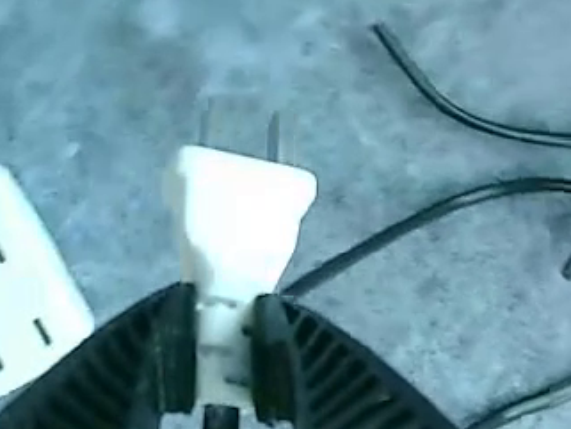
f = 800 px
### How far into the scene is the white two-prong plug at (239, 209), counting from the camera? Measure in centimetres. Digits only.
13.3

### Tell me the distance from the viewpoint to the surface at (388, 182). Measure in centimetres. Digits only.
21.5

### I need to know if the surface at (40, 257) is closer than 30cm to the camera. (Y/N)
Y

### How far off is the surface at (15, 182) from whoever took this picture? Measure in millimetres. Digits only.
197

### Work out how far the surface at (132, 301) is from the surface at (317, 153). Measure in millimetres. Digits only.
61

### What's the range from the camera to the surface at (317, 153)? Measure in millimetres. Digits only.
210

